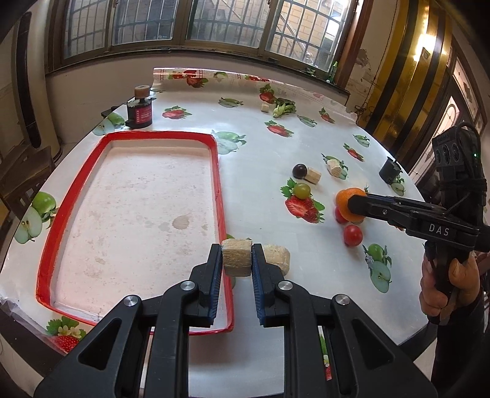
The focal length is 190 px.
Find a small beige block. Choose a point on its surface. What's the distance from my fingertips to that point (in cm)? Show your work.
Where the fingertips would meet: at (235, 250), depth ~ 13.1 cm
Small beige block: at (237, 250), depth ~ 11.0 cm
Ahead = object depth - fingertip depth = 11.0 - 13.1 = -2.1 cm
Right of the fingertips ~ 0.1 cm
Down from the fingertips ~ -0.5 cm
Straight-line distance = sqrt(ahead**2 + right**2 + down**2) = sqrt((-2.1)**2 + 0.1**2 + (-0.5)**2) = 2.2 cm
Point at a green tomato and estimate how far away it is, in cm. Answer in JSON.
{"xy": [302, 191], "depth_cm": 28.2}
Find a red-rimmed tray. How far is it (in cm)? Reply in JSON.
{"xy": [160, 176], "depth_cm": 26.4}
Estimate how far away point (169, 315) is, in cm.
6.0
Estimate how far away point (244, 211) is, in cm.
25.3
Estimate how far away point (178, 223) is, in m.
0.218
